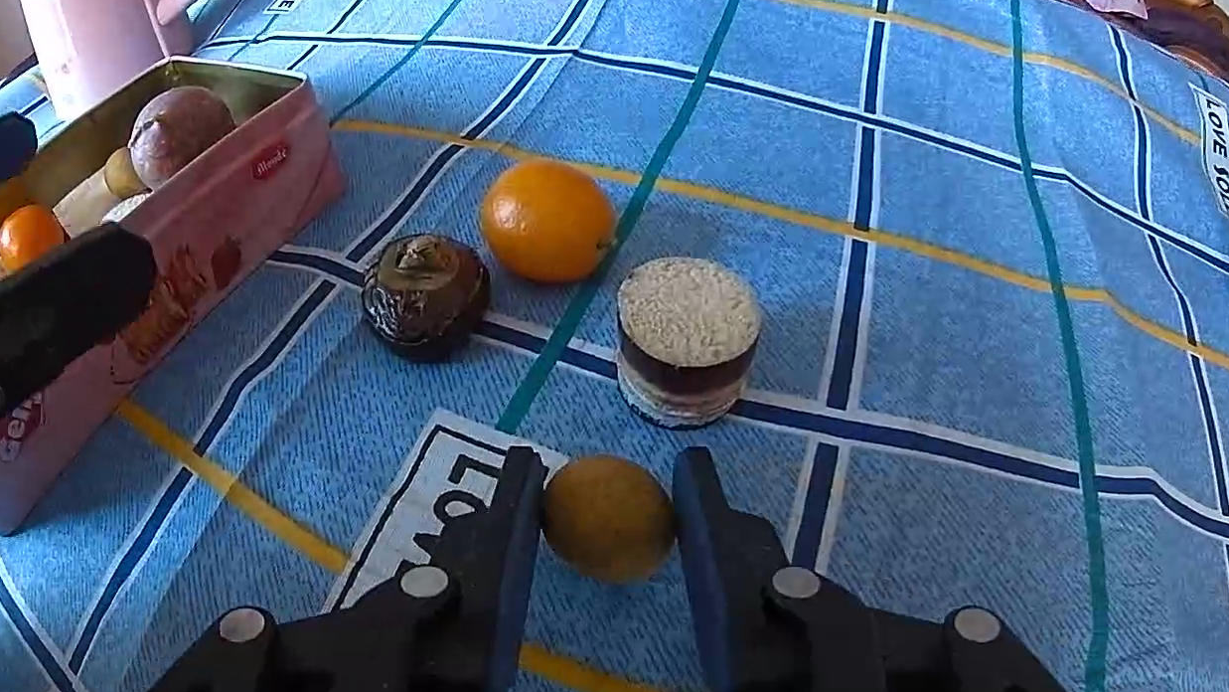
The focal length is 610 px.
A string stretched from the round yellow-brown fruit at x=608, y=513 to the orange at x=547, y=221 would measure 3.5 inches.
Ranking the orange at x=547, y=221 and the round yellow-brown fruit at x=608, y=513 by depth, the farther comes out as the orange.
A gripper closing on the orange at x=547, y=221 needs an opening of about 1.5 inches.
